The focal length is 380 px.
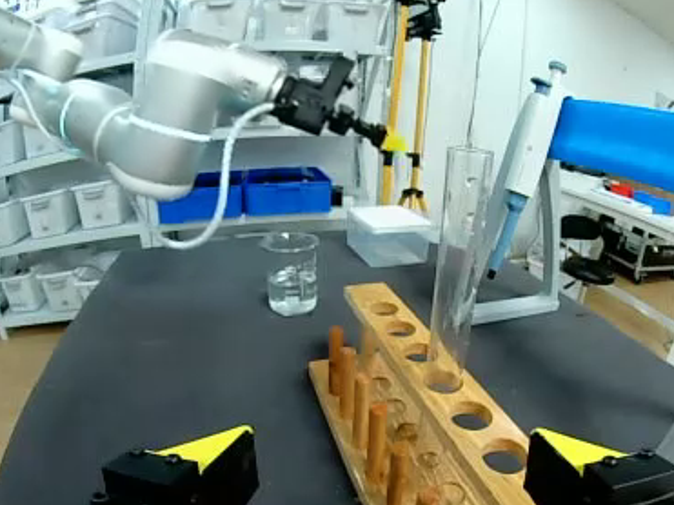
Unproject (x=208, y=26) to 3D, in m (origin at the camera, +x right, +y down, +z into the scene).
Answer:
(-0.628, -1.051, 1.485)

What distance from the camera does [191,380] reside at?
32.6 centimetres

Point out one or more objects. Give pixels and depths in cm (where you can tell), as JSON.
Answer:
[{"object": "white tip box", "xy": [387, 231], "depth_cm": 56.6}, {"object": "wooden rack", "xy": [424, 464], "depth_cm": 21.5}, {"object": "blue-topped stand", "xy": [660, 155], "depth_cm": 20.4}, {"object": "pipette", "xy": [518, 168], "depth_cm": 32.2}, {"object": "test tube", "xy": [458, 257], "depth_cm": 17.1}, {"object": "beaker", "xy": [291, 273]}]

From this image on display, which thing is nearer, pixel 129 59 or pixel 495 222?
pixel 495 222

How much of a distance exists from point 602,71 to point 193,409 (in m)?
3.830

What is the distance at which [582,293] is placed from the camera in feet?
6.114

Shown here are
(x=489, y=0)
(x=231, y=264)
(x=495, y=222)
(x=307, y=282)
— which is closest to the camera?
(x=495, y=222)

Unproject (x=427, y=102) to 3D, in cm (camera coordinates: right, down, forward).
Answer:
(57.1, -101.6, 238.1)

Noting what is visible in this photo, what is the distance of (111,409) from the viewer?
0.279 meters

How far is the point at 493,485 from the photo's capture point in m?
0.125

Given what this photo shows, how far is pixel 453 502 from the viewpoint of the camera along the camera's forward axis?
18.6 cm

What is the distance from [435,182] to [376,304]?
8.023 feet

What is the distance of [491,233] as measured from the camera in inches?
15.30

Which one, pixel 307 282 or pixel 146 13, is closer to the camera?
pixel 307 282

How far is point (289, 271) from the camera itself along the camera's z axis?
0.424 meters

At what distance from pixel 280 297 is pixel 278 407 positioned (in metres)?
0.162

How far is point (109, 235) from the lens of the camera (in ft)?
5.512

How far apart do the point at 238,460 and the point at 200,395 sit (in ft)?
0.811
